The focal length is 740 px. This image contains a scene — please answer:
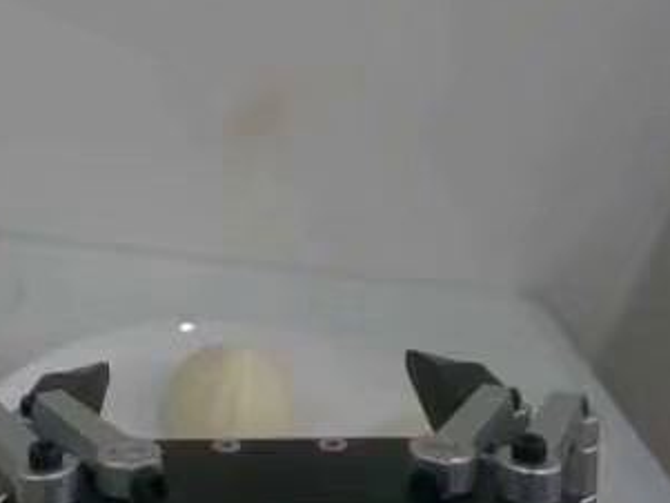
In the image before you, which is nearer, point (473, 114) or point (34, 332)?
point (34, 332)

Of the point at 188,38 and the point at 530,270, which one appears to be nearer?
the point at 188,38

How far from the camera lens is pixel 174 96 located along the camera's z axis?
608mm

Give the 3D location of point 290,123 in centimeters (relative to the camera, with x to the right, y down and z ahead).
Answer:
(-4.0, -11.1, 63.0)

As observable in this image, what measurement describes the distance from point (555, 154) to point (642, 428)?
312 mm

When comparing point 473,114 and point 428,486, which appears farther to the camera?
point 473,114

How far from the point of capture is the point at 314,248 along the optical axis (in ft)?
2.227

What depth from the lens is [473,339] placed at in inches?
24.71

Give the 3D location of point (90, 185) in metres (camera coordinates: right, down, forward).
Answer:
(-0.219, -0.058, 0.631)

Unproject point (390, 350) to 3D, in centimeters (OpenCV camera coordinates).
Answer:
(4.0, 7.5, 58.3)

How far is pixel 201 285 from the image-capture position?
0.630 metres

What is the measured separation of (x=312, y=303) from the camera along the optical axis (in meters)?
0.636

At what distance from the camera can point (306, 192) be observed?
65.6cm

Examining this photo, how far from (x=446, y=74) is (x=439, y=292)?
198 millimetres

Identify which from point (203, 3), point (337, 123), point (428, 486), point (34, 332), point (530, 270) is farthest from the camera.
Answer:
point (530, 270)

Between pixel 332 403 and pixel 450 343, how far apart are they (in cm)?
14.9

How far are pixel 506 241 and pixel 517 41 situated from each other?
0.180 m

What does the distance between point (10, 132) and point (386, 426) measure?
1.310ft

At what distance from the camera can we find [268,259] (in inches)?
26.69

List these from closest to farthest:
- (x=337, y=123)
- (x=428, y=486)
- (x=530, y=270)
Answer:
(x=428, y=486)
(x=337, y=123)
(x=530, y=270)

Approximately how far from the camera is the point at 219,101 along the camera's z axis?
61.5 centimetres

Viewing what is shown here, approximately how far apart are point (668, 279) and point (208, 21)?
0.486 metres

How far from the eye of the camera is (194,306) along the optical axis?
59.6 centimetres
